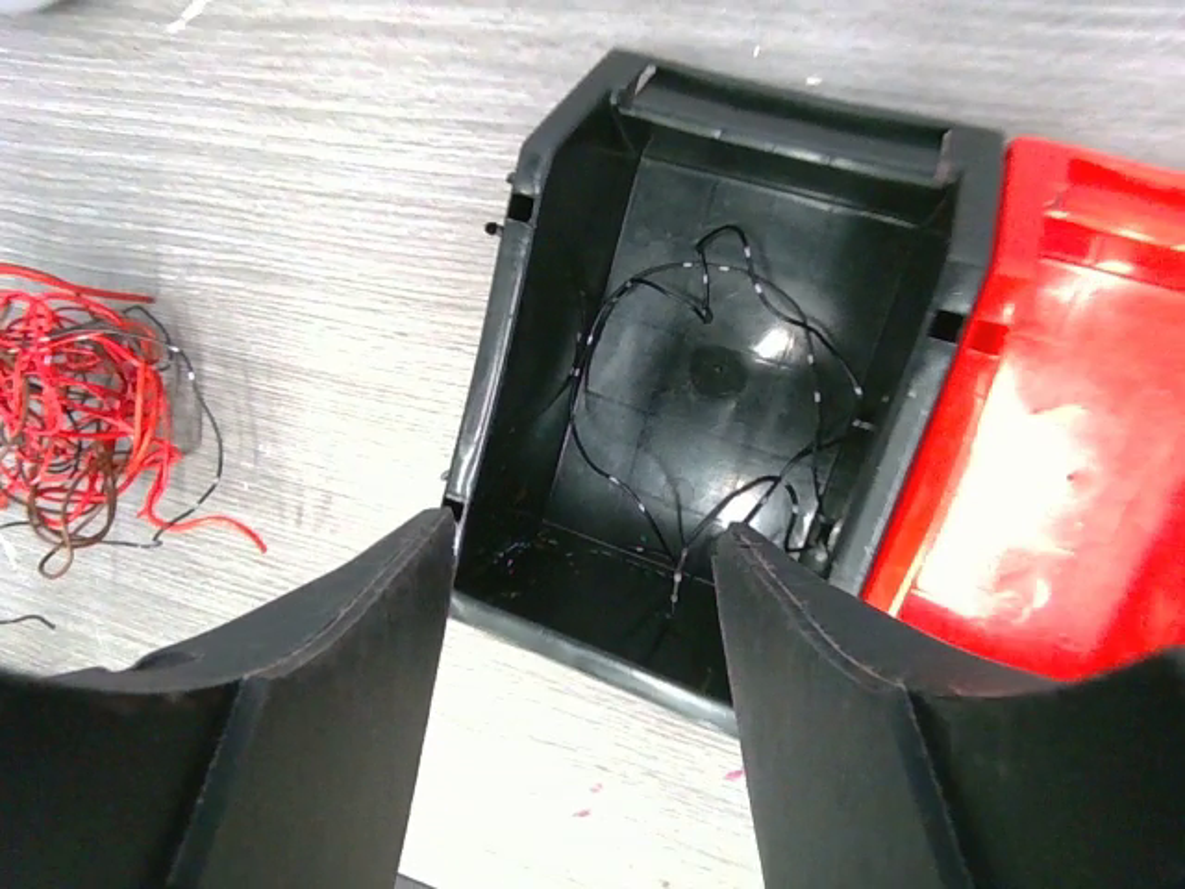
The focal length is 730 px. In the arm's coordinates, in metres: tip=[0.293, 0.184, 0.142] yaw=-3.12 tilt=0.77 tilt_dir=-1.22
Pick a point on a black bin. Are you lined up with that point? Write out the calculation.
Black bin: at (780, 384)
Spot straight below the gripper: (692, 441)
Error right in the image ≈ 0.031 m
Error up in the image ≈ 0.022 m
Image right, in the arm's axes = (cos(yaw), sin(yaw)) = (cos(-3.12), sin(-3.12)) = (-1.000, -0.022)
Image up, in the arm's axes = (-sin(yaw), cos(yaw)) = (0.022, -1.000)
Move = error right × image right + error up × image up = 0.031 × (-1.000, -0.022) + 0.022 × (0.022, -1.000) = (-0.031, -0.023) m
Goal = tip + move = (0.293, 0.184) + (-0.031, -0.023) = (0.262, 0.161) m
Length of the move = √((-0.031)² + (-0.023)²) = 0.039 m
Lined up (within 0.02 m)? 0.039 ≥ 0.02, so no
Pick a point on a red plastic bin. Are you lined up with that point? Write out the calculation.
Red plastic bin: at (1034, 538)
Spot straight below the gripper: (692, 441)
Error right in the image ≈ 0.116 m
Error up in the image ≈ -0.028 m
Image right, in the arm's axes = (cos(yaw), sin(yaw)) = (cos(-3.12), sin(-3.12)) = (-1.000, -0.022)
Image up, in the arm's axes = (-sin(yaw), cos(yaw)) = (0.022, -1.000)
Move = error right × image right + error up × image up = 0.116 × (-1.000, -0.022) + (-0.028) × (0.022, -1.000) = (-0.117, 0.025) m
Goal = tip + move = (0.293, 0.184) + (-0.117, 0.025) = (0.176, 0.209) m
Length of the move = √((-0.117)² + 0.025²) = 0.120 m
Lined up (within 0.02 m)? 0.120 ≥ 0.02, so no
